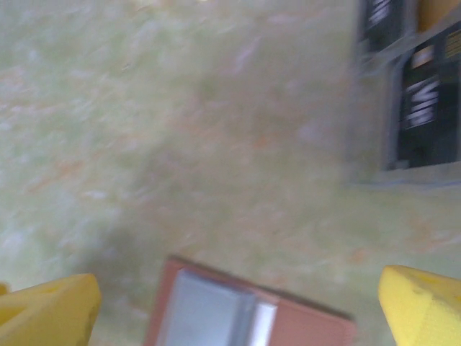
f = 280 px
direction to move the card holder at <245, 311> to reach the credit cards at <424, 100>, left or right: right
Looking at the image, the credit cards at <424, 100> is positioned relative to the card holder at <245, 311> in this vertical direction: up.
